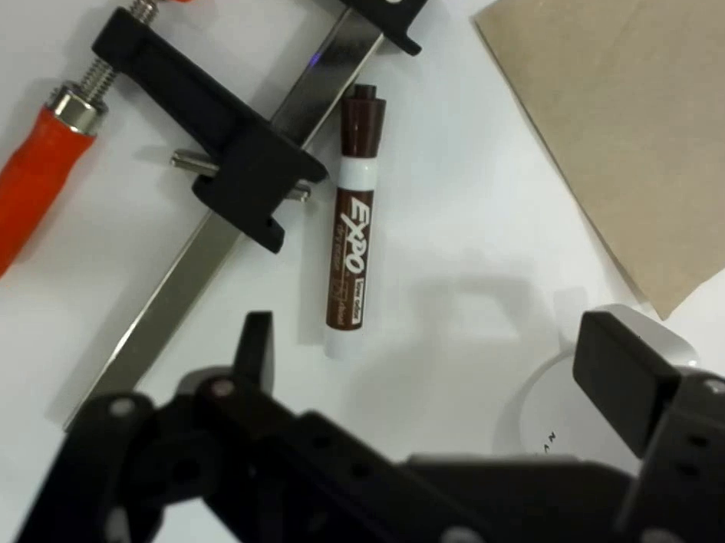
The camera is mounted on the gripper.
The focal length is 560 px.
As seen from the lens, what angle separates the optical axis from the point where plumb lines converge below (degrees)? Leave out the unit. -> 22
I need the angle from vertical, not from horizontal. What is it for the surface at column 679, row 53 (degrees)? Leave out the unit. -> 89
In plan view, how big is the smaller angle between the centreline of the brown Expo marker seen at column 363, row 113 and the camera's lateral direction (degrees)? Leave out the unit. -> 84
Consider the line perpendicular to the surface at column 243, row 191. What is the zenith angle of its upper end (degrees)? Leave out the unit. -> 6
